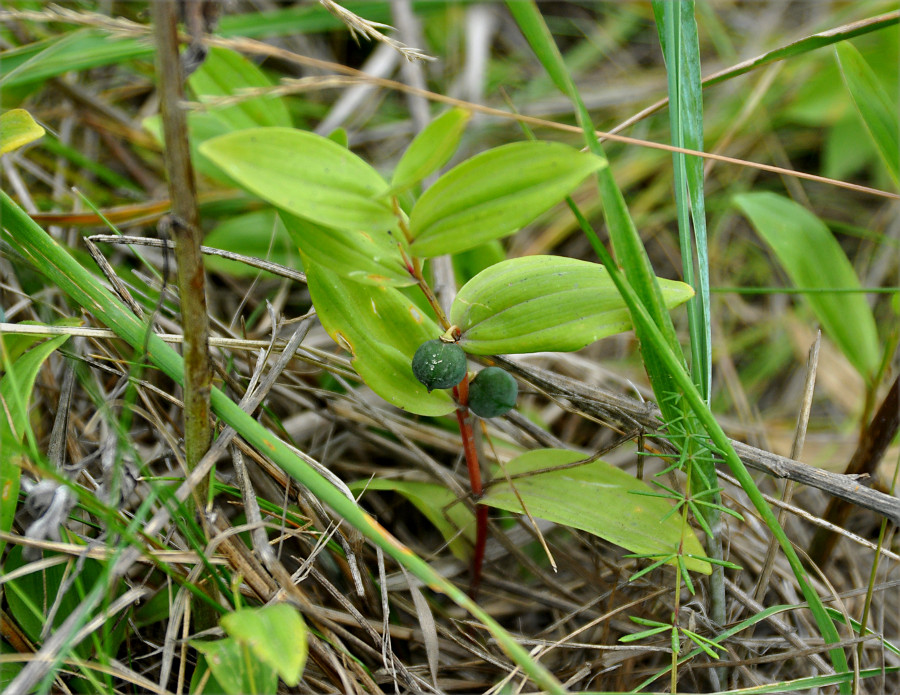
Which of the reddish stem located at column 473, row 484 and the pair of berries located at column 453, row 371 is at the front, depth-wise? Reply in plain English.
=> Of the reddish stem located at column 473, row 484 and the pair of berries located at column 453, row 371, the shallower in depth is the pair of berries.
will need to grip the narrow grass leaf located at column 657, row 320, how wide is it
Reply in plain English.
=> To fit around the narrow grass leaf located at column 657, row 320, the fingers should spread 0.2 inches.
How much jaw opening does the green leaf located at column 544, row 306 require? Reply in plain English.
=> The width across the green leaf located at column 544, row 306 works out to 0.6 inches.
